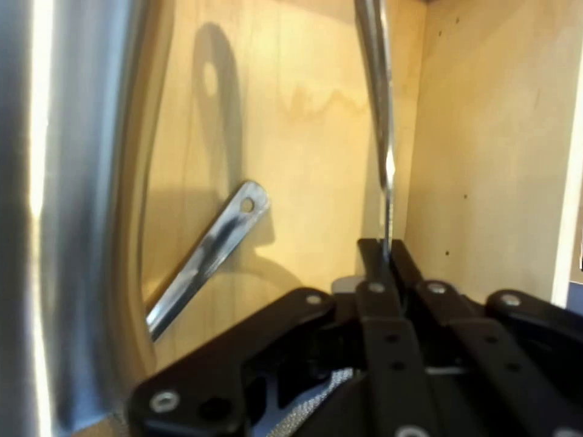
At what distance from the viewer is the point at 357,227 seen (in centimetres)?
23.2

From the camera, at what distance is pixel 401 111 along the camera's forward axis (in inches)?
9.35

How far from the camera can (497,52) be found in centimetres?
20.2

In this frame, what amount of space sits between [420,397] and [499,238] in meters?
0.145

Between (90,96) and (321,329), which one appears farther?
(321,329)

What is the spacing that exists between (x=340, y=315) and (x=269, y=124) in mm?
105

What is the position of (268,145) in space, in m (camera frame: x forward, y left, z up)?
(0.200, 0.010, 0.033)

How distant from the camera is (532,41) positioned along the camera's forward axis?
0.617ft

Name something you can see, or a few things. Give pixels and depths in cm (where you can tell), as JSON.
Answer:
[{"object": "silver spatula", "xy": [382, 105]}, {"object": "pulled-out drawer", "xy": [489, 152], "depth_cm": 20.5}]

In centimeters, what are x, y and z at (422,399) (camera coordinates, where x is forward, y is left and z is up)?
(7.6, -2.3, -3.1)

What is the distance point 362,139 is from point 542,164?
82mm

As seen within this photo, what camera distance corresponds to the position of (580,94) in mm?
173

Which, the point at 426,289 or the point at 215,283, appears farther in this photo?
the point at 215,283

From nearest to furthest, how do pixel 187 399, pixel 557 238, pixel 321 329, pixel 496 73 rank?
1. pixel 187 399
2. pixel 321 329
3. pixel 557 238
4. pixel 496 73

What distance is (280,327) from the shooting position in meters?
0.107

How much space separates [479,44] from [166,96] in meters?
0.146

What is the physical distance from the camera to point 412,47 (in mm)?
234

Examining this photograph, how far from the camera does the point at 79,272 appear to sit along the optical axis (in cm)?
9.9
